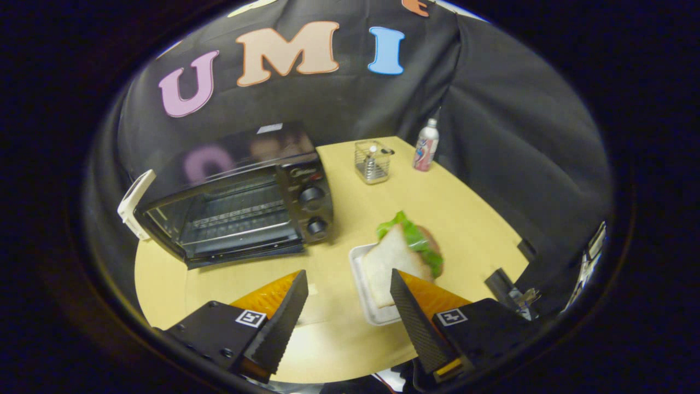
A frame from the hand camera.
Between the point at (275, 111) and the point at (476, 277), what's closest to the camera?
Should be the point at (476, 277).
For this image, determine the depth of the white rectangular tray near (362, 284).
That's 25.5 centimetres.
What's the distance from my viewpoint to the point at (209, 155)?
Its depth is about 23.4 centimetres.
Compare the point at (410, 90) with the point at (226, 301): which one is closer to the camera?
The closer one is the point at (226, 301).
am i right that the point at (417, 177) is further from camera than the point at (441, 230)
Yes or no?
Yes
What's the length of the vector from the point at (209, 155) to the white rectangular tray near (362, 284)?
Estimated: 37.0 centimetres.
